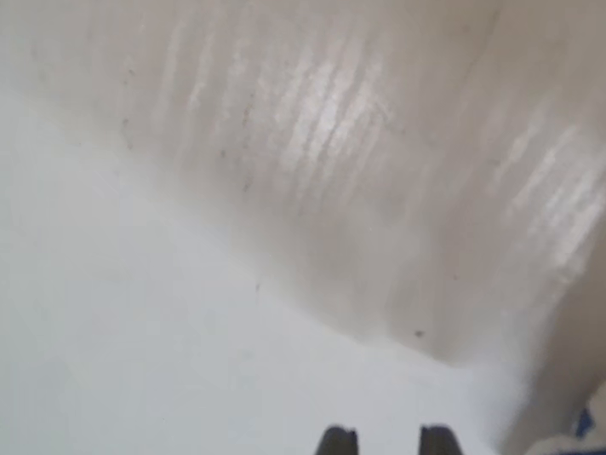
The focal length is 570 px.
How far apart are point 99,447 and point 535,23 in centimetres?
14.9

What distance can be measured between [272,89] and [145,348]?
71 mm

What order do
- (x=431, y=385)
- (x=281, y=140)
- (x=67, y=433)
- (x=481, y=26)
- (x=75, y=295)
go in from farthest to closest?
(x=67, y=433)
(x=75, y=295)
(x=431, y=385)
(x=281, y=140)
(x=481, y=26)

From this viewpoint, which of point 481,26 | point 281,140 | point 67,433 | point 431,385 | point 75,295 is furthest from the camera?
point 67,433

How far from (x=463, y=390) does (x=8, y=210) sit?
96 millimetres

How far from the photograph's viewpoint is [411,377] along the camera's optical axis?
0.377 feet

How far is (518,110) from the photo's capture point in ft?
0.251

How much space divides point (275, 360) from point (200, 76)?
0.059 metres

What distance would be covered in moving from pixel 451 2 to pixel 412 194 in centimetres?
3.0

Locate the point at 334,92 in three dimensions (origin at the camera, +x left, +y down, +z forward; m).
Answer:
(-0.005, -0.019, 0.085)

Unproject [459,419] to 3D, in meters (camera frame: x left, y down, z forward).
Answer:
(-0.032, 0.035, 0.117)

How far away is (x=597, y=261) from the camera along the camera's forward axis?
8.6cm

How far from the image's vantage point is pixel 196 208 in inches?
4.27

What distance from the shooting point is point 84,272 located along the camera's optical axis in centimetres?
12.9

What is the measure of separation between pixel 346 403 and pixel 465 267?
0.044 m

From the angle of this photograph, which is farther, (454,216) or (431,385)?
(431,385)

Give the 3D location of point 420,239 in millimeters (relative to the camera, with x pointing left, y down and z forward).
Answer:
(-20, 2, 96)

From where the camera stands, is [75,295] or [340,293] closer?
[340,293]

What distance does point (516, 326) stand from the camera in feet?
0.326

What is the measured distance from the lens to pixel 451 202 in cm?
8.9

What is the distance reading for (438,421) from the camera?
119 millimetres

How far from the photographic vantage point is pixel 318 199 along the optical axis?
98mm

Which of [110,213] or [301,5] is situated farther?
[110,213]
